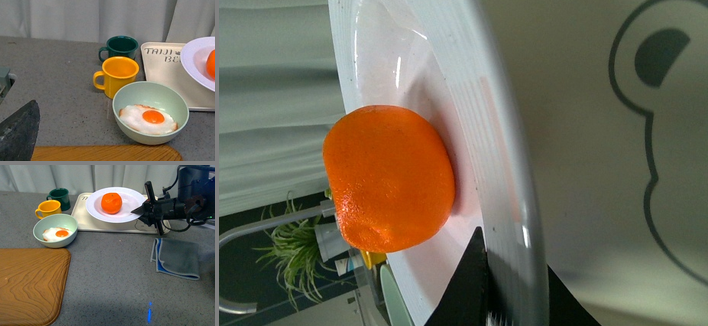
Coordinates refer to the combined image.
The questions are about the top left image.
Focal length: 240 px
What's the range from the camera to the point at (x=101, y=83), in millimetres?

556 mm

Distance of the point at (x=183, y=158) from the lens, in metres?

0.410 m

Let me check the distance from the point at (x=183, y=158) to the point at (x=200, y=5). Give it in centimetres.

41.8 cm

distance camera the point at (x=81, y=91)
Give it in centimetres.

54.1 cm

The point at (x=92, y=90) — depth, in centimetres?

54.4 cm

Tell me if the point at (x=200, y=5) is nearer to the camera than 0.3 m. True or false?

False

